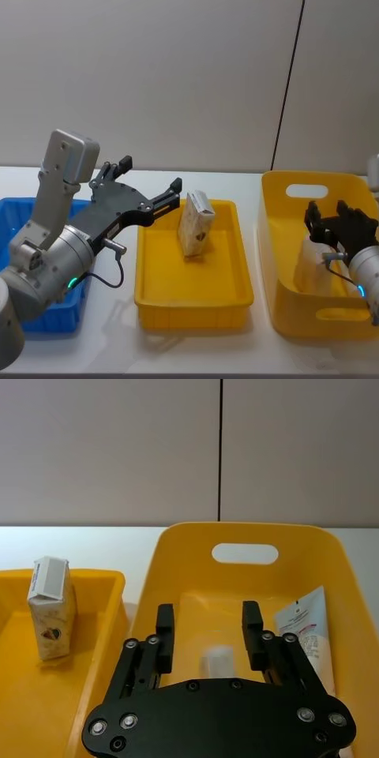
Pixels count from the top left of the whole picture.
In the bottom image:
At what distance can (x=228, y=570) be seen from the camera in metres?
0.405

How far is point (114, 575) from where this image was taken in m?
0.371

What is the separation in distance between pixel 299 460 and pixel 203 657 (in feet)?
1.038

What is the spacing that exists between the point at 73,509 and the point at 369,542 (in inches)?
20.19

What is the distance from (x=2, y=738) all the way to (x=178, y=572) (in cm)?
25.4

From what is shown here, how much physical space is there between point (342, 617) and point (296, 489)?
25.1 centimetres

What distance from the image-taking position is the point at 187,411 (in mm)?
421

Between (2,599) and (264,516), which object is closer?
(2,599)

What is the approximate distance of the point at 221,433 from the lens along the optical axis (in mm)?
435

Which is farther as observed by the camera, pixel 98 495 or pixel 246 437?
pixel 98 495

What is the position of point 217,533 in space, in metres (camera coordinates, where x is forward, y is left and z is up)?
(0.368, -0.033, 0.042)

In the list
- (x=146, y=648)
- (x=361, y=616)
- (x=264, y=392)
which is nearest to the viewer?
(x=146, y=648)

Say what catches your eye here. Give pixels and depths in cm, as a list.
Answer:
- upright carton [50,608]: 30.8 cm
- tube [307,633]: 33.6 cm
- small pale carton [218,661]: 36.3 cm
- tub [179,549]: 38.0 cm

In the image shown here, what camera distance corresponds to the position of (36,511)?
564mm

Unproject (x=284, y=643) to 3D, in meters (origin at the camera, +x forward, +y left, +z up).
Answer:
(0.146, -0.045, -0.035)

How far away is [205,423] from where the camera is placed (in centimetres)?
43.0

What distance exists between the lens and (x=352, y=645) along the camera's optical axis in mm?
287

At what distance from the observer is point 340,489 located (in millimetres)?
482
